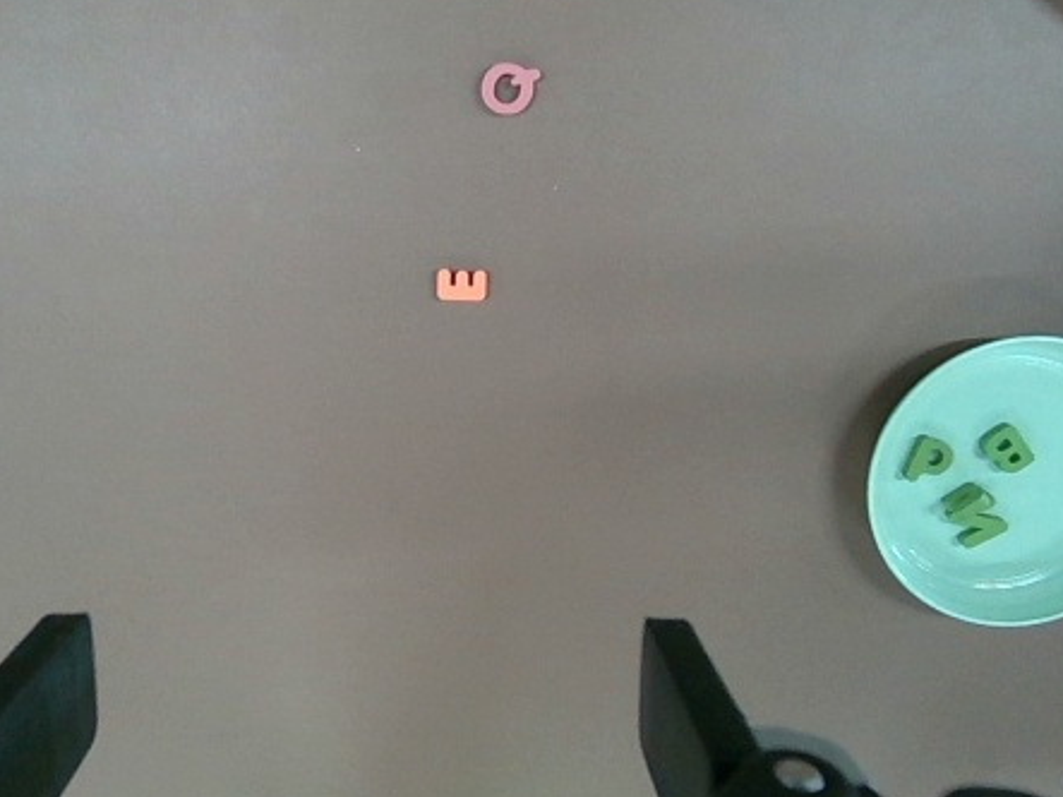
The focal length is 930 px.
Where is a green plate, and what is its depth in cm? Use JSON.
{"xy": [1049, 428], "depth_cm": 61.5}
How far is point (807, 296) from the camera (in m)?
0.61
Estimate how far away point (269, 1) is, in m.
0.59
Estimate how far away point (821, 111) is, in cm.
59.4
